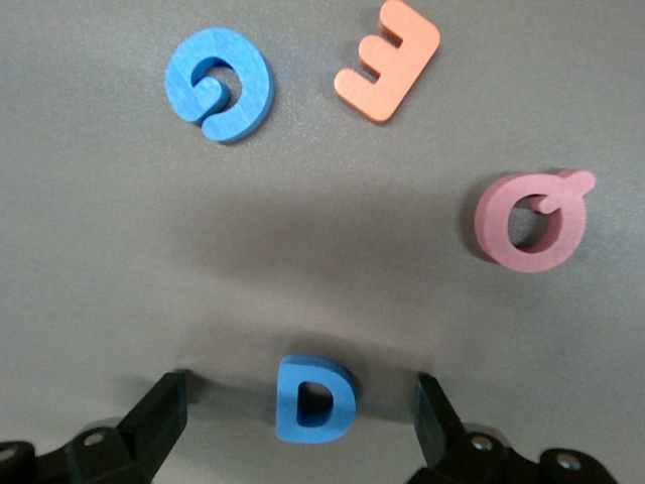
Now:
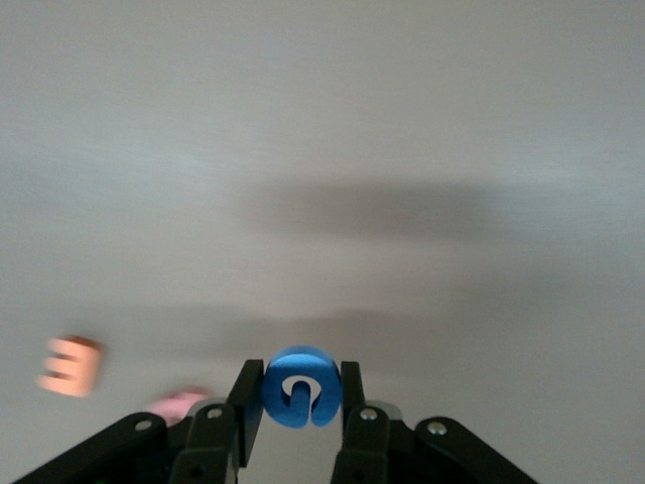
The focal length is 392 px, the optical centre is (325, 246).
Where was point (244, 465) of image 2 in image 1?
on the gripper
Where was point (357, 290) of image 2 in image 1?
out of view
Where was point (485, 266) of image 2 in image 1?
out of view
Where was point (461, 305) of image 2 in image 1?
out of view
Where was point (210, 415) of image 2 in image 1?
on the gripper
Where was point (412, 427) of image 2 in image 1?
on the gripper
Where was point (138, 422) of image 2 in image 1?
on the gripper
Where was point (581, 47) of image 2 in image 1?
out of view
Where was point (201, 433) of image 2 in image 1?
on the gripper
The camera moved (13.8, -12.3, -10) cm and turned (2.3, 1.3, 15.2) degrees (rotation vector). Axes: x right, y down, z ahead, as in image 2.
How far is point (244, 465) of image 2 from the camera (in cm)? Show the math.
Same point in image 1: it moves with the camera, so can't triangulate
Depth ≈ 12.8 cm
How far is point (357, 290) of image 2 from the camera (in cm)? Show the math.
Same point in image 1: out of view, so can't triangulate
Depth ≈ 22.5 cm
